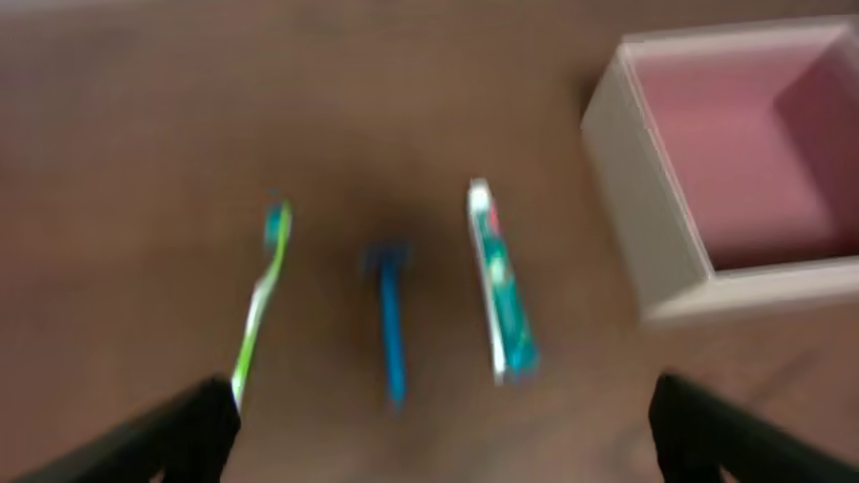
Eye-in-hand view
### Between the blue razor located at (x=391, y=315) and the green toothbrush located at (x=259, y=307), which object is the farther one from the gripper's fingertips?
green toothbrush

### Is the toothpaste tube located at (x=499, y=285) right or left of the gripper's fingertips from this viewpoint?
right

